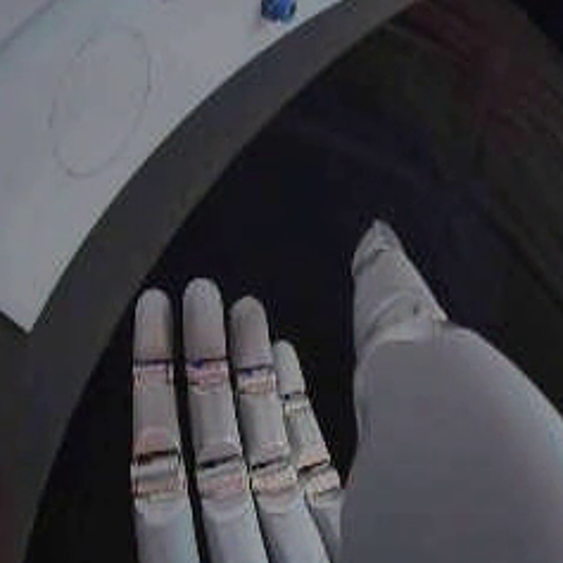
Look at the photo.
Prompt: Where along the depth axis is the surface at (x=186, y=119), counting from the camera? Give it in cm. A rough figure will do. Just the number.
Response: 24

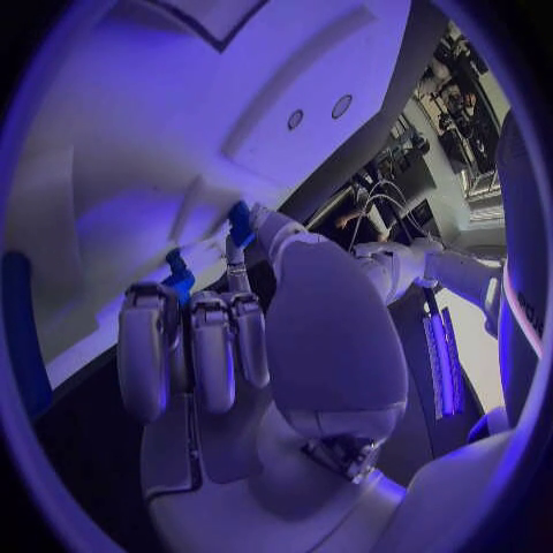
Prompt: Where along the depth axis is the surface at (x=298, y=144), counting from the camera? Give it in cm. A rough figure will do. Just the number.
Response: 11

